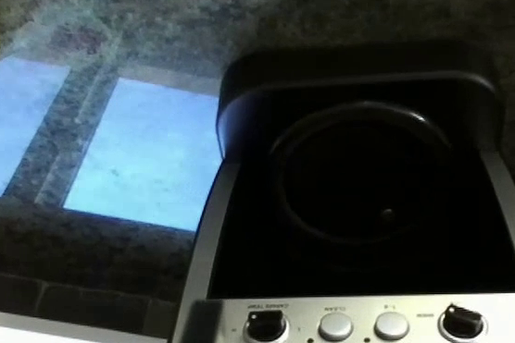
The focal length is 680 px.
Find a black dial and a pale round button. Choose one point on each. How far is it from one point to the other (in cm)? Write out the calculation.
Black dial: pixel (462, 324), depth ≈ 28.9 cm
Pale round button: pixel (334, 329), depth ≈ 29.1 cm
Gap across the image ≈ 5.4 cm
Depth gap = 29.1 - 28.9 = 0.2 cm
Distance = sqrt(gap across the image^2 + depth gap^2) = sqrt(5.4^2 + 0.2^2) = 5.4 cm
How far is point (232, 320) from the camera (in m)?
0.307
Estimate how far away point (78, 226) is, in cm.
60.5
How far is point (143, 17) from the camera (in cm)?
46.4
